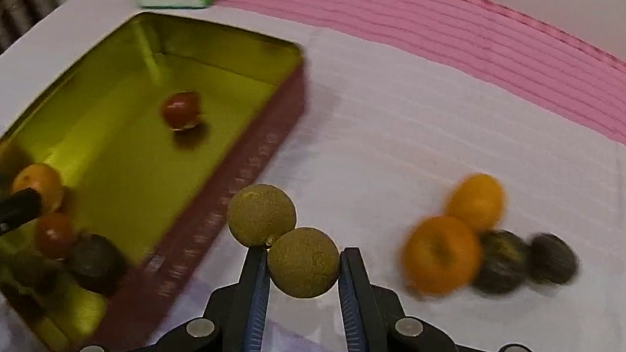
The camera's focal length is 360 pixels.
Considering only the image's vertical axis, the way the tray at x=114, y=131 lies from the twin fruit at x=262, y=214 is up.
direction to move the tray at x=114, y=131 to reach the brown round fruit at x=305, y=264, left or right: right
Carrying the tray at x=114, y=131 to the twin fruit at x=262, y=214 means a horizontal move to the right in the frame.
